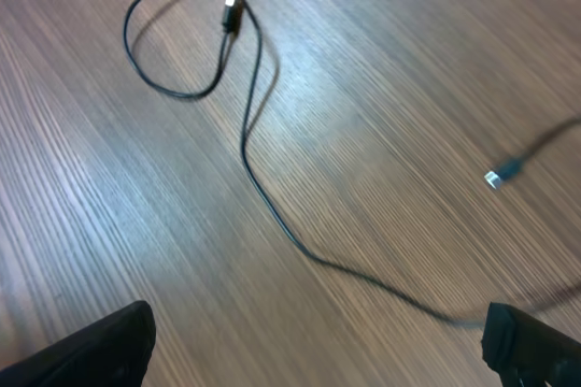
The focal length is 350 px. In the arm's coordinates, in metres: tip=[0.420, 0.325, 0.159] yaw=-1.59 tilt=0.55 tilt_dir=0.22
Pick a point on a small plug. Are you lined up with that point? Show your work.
Small plug: pixel (508, 170)
Going straight down, the gripper lands at: (358, 262)
Gap right in the image ≈ 0.107 m
Gap up in the image ≈ 0.066 m
Image right, in the arm's axes = (cos(yaw), sin(yaw)) = (cos(-1.59), sin(-1.59)) = (-0.019, -1.000)
Image up, in the arm's axes = (-sin(yaw), cos(yaw)) = (1.000, -0.019)
Move = gap right × image right + gap up × image up = 0.107 × (-0.019, -1.000) + 0.066 × (1.000, -0.019) = (0.064, -0.108) m
Target = tip + move = (0.420, 0.325) + (0.064, -0.108) = (0.484, 0.217) m
Length of the move = √(0.064² + (-0.108)²) = 0.126 m
Lined up (within 0.02 m)? 0.126 ≥ 0.02, so no
